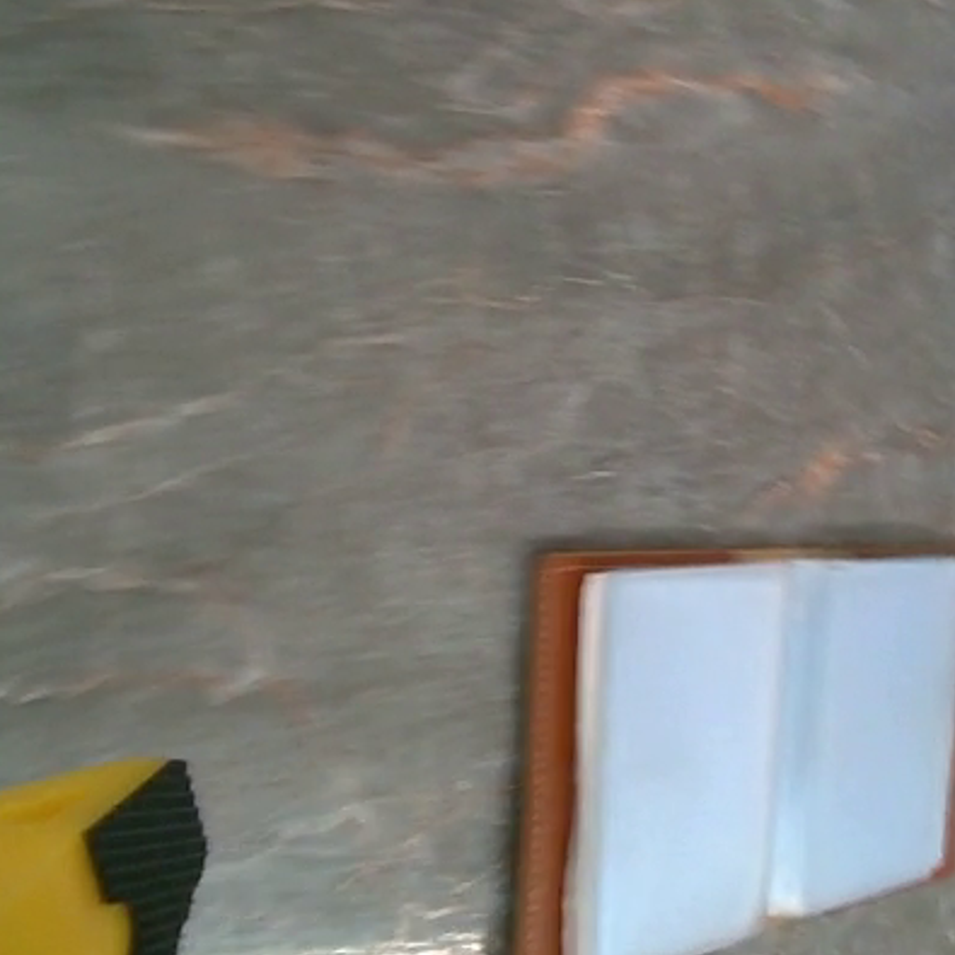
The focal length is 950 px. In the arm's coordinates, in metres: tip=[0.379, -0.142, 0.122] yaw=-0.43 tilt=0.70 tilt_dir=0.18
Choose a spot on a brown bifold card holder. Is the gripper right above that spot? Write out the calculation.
Brown bifold card holder: at (736, 704)
Where the gripper would land: (270, 603)
Error right in the picture ≈ 0.111 m
Error up in the picture ≈ -0.040 m
Picture right, in the arm's axes = (cos(yaw), sin(yaw)) = (cos(-0.43), sin(-0.43)) = (0.909, -0.417)
Picture up, in the arm's axes = (-sin(yaw), cos(yaw)) = (0.417, 0.909)
Move = error right × picture right + error up × picture up = 0.111 × (0.909, -0.417) + (-0.040) × (0.417, 0.909) = (0.084, -0.083) m
New position = tip + move = (0.379, -0.142) + (0.084, -0.083) = (0.463, -0.225) m
Distance to move = √(0.084² + (-0.083)²) = 0.118 m
Lined up (within 0.02 m)? 0.118 ≥ 0.02, so no
